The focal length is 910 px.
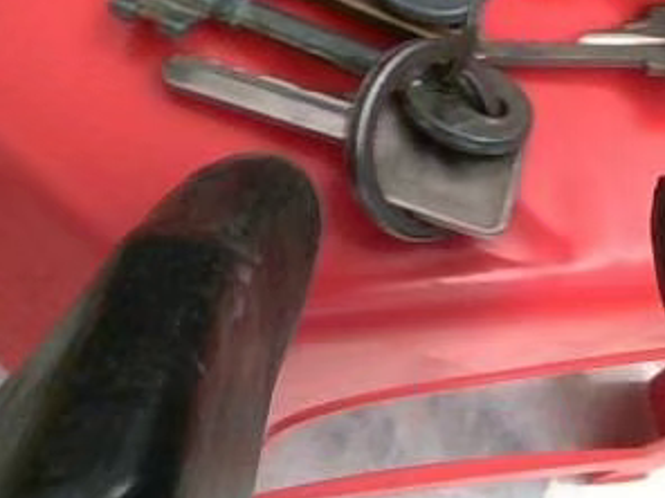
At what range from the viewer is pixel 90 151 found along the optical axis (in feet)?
0.411

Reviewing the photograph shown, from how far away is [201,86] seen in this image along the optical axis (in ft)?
0.405

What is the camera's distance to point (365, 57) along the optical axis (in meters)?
0.124

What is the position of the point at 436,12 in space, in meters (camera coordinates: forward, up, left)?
(0.118, 0.032, -0.014)

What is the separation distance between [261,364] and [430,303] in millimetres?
55

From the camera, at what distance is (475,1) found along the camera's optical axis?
0.119 m

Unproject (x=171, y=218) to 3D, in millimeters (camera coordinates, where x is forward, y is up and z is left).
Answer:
(78, 3, 13)

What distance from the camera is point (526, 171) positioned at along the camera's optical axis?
12.3cm

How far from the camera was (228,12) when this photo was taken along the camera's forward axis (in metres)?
0.125

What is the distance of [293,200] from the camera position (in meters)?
0.094

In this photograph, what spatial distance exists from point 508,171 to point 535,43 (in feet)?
0.065

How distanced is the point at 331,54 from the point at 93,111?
3.3cm

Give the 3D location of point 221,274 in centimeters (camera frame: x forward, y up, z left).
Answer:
(7.1, -0.2, 0.8)

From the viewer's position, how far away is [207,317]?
6.7 cm

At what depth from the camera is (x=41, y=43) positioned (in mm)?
126

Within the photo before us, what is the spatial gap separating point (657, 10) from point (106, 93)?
0.267 ft

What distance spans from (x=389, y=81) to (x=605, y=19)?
0.129 feet
